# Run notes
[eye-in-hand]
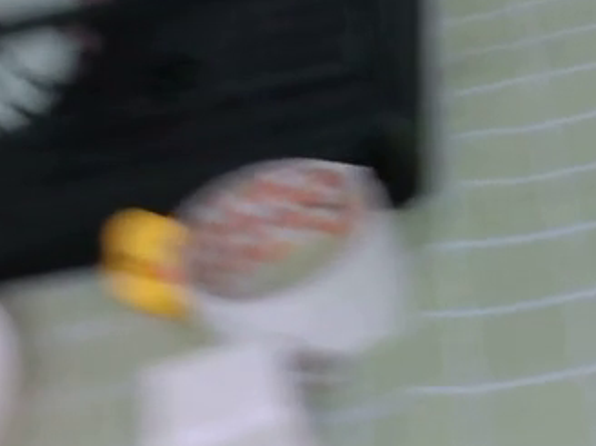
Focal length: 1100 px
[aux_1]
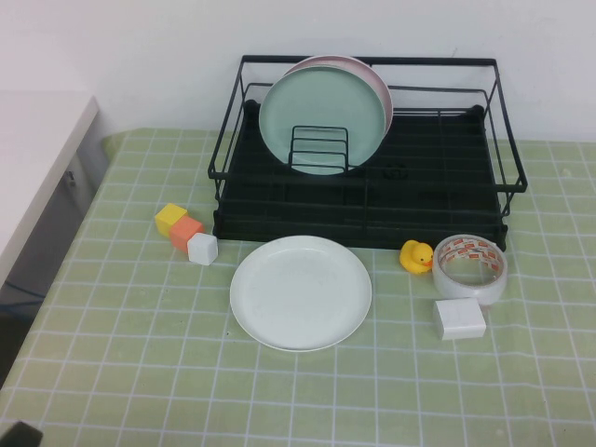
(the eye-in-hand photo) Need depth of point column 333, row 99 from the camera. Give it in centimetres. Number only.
52.3
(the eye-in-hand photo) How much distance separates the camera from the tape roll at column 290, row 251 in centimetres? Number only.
49.4
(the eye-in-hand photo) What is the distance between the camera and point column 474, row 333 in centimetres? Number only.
42.8
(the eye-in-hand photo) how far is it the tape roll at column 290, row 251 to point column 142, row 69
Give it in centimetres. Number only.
20.0
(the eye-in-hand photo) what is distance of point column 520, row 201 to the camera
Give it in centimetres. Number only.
47.7
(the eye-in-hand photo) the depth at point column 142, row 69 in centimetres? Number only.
64.4
